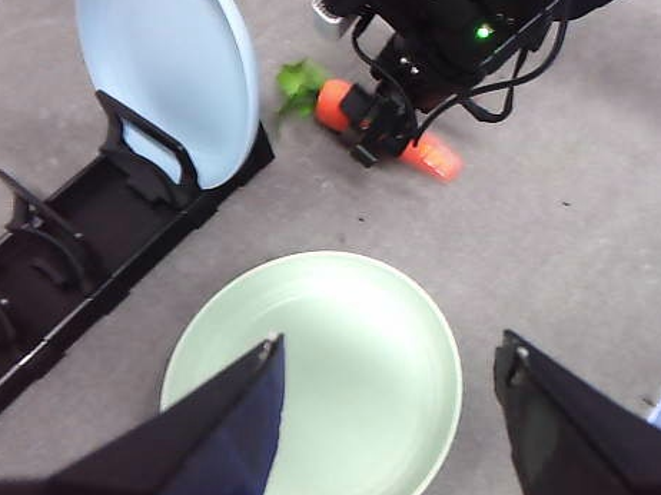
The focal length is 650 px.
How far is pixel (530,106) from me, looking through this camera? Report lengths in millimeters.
Close to 558 millimeters.
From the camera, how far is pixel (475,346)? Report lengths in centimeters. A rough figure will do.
It's roughly 46 centimeters from the lens.
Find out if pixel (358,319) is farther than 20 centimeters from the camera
Yep
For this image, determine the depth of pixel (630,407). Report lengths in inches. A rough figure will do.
Looks like 17 inches.
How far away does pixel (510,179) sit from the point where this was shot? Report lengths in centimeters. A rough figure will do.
Depth: 52 centimeters.
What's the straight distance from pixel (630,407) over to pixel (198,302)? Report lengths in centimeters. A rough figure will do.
It comes to 32 centimeters.
